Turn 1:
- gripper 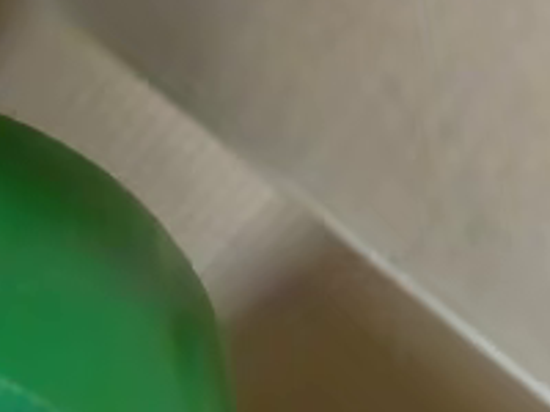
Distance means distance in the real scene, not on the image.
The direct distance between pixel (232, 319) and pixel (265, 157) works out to 116 millimetres.
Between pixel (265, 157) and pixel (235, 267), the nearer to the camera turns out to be pixel (265, 157).
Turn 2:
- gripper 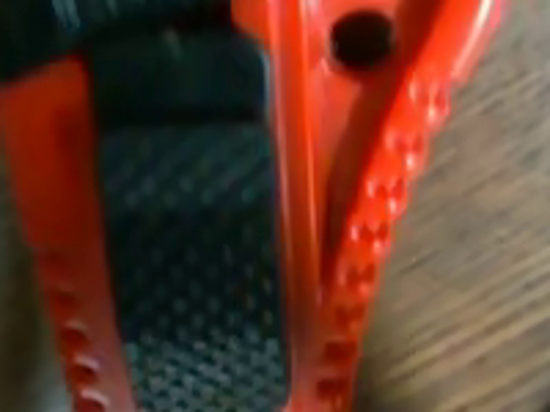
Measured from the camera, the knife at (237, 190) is 64 millimetres away.
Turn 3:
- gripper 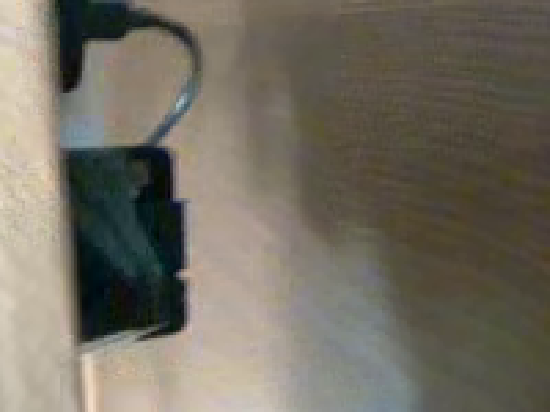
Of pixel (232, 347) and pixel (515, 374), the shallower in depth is pixel (515, 374).
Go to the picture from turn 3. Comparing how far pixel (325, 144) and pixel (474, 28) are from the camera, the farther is pixel (325, 144).
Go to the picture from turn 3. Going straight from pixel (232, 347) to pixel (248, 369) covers 25 millimetres.
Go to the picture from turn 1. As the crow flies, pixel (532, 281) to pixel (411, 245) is 13 millimetres.
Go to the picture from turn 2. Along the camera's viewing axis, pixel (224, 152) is 63 millimetres out.
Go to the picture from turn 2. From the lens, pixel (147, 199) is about 65 millimetres away.
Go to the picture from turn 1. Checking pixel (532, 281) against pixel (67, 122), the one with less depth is pixel (532, 281).
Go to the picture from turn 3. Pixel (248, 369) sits 395 millimetres from the camera.
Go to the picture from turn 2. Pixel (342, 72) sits 66 millimetres from the camera.
